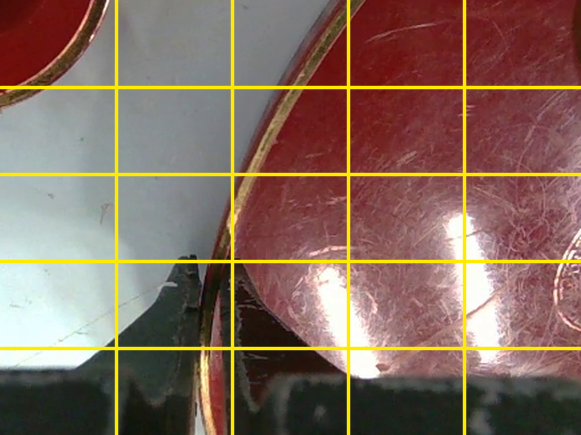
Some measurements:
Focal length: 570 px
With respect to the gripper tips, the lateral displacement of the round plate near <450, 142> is 6.1 centimetres right.
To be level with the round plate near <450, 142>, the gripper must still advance 2.4 centimetres.
